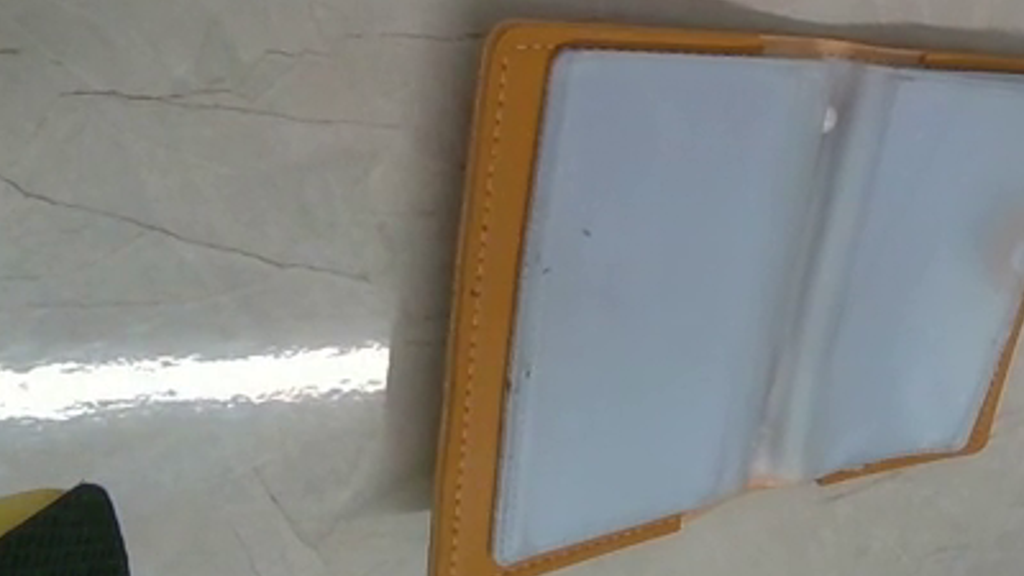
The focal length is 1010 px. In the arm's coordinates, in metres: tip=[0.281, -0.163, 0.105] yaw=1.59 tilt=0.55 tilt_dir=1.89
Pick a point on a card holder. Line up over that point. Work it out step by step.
Card holder: pixel (753, 252)
Going straight down, the gripper lands at: (338, 241)
Error right in the picture ≈ 0.078 m
Error up in the picture ≈ -0.013 m
Picture right, in the arm's axes = (cos(yaw), sin(yaw)) = (cos(1.59), sin(1.59)) = (-0.019, 1.000)
Picture up, in the arm's axes = (-sin(yaw), cos(yaw)) = (-1.000, -0.019)
Move = error right × picture right + error up × picture up = 0.078 × (-0.019, 1.000) + (-0.013) × (-1.000, -0.019) = (0.012, 0.078) m
Goal = tip + move = (0.281, -0.163) + (0.012, 0.078) = (0.293, -0.085) m
Distance to move = √(0.012² + 0.078²) = 0.079 m
Lined up before moving (within 0.02 m)? 0.079 ≥ 0.02, so no
